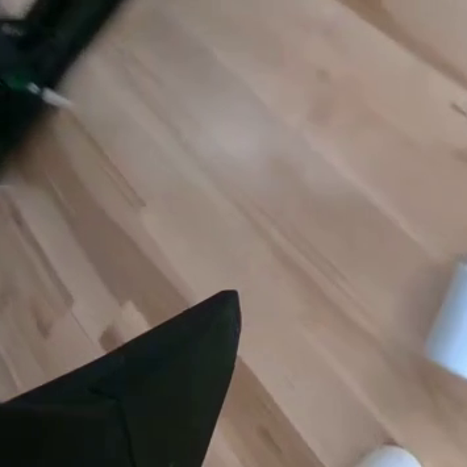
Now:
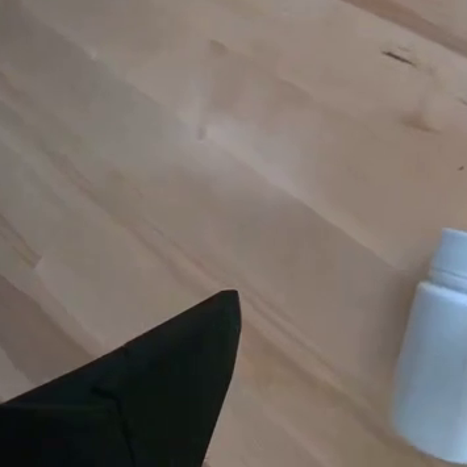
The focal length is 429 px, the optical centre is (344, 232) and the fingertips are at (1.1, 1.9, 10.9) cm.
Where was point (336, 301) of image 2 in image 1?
[383, 272]
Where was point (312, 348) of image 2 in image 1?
[359, 303]
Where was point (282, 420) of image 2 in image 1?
[326, 353]
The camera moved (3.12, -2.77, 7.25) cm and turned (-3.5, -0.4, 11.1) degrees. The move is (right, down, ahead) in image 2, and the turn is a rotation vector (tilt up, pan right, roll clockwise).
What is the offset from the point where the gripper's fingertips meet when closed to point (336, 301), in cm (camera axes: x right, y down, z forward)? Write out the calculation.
In image 1: (383, 272)
Lens distortion: small
With the camera's turn undone = (383, 272) rotated by (3.5, 0.4, -11.1) degrees = (390, 237)
Shift in y = 237 - 301 = -64 px
Pixels from centre = 237 - 232 = 5 px
Depth = (focal length * move down - pixels from centre * move ahead) / shift = (429 * (-2.77) - 5 * 7.25) / (-64) = (-1188.33 - 36.25) / (-64) = -1224.58 / (-64) = 19.1 cm
Right of the camera = (x - centre x) * depth / focal length = (336 - 344) * 19.1 / 429 = -0.4 cm
Down from the camera = (y - centre y) * depth / focal length = (301 - 232) * 19.1 / 429 = 3.1 cm
From the fingertips = (right, down, depth) - fingertips = (-0.4, 3.1, 19.1) - (1.1, 1.9, 10.9) = (-1.5, 1.2, 8.2) cm
If I closed now, would that point be between the fingertips? no
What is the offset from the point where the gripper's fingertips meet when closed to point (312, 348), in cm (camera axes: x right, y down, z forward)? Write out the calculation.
In image 1: (359, 303)
Lens distortion: small
With the camera's turn undone = (359, 303) rotated by (3.5, 0.4, -11.1) degrees = (373, 272)
Shift in y = 272 - 348 = -76 px
Pixels from centre = 272 - 232 = 40 px
Depth = (focal length * move down - pixels from centre * move ahead) / shift = (429 * (-2.77) - 40 * 7.25) / (-76) = (-1188.33 - 290) / (-76) = -1478.33 / (-76) = 19.5 cm
Right of the camera = (x - centre x) * depth / focal length = (312 - 344) * 19.5 / 429 = -1.5 cm
Down from the camera = (y - centre y) * depth / focal length = (348 - 232) * 19.5 / 429 = 5.3 cm
From the fingertips = (right, down, depth) - fingertips = (-1.5, 5.3, 19.5) - (1.1, 1.9, 10.9) = (-2.6, 3.4, 8.6) cm
If I closed now, would that point be between the fingertips? no
